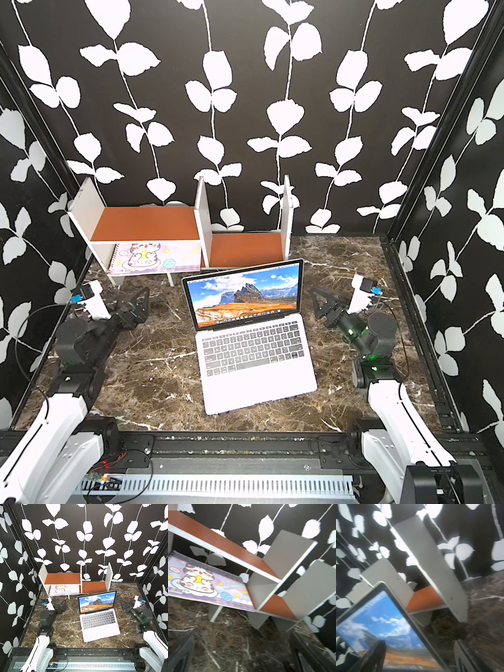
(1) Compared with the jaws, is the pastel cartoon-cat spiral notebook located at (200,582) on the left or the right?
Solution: Left!
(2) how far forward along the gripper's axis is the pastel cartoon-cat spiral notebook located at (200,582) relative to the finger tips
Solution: 18.9 centimetres ahead.
